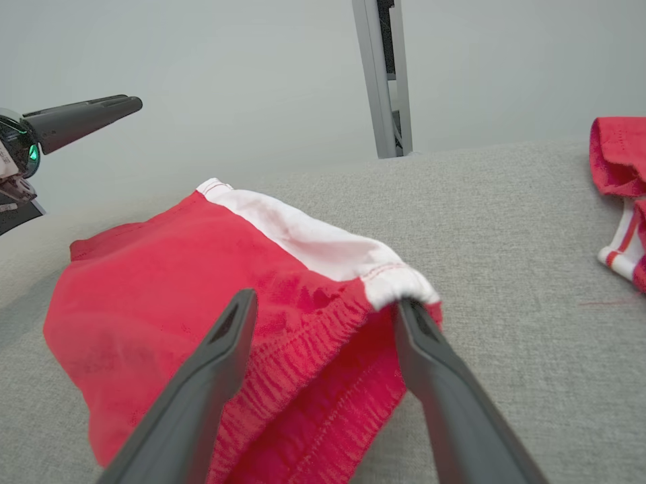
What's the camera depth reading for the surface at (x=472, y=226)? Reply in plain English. It's about 21.7 cm away.
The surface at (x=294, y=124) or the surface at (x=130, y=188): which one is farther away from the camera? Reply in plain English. the surface at (x=130, y=188)
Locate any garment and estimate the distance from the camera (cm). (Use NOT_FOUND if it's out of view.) (x=192, y=282), 21.1 cm
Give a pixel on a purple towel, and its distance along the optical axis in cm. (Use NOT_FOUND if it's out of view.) NOT_FOUND
